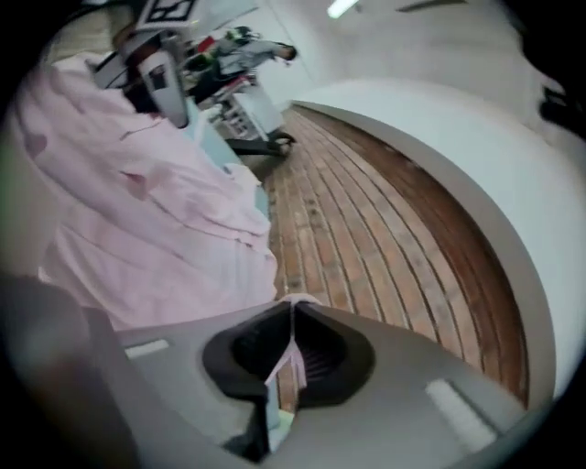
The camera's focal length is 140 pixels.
Query: Order the spot at pixel (257, 159) and the spot at pixel (232, 159) by distance to the camera: which is closest? Use a full sentence.
Result: From the camera's viewpoint, the closer of the spot at pixel (257, 159) and the spot at pixel (232, 159) is the spot at pixel (232, 159).
Query: Is the spot at pixel (199, 284) at less than 16 centimetres from the camera? (Y/N)
Result: N
Query: Does the spot at pixel (193, 158) appear closer to the camera than the spot at pixel (215, 289) in this picture? (Y/N)
Result: N
Query: Depth-wise, the spot at pixel (211, 148) or the spot at pixel (244, 110): which comes first? Use a full sentence.
Result: Of the spot at pixel (211, 148) and the spot at pixel (244, 110), nearest the camera position is the spot at pixel (211, 148).
Query: How far off is the spot at pixel (232, 159) from the spot at pixel (244, 110)? Use a full sentence.
Result: distance from the spot at pixel (244, 110) to the spot at pixel (232, 159) is roughly 120.6 centimetres
Query: how far away is the spot at pixel (193, 158) from the spot at pixel (211, 148)
Use a full sentence.
Result: The estimated distance from the spot at pixel (193, 158) to the spot at pixel (211, 148) is 13.8 centimetres.
Query: Give the 3D distance separating the spot at pixel (257, 159) and the spot at pixel (215, 289). Use a full sentence.
Result: A string stretched from the spot at pixel (257, 159) to the spot at pixel (215, 289) would measure 116.4 centimetres.
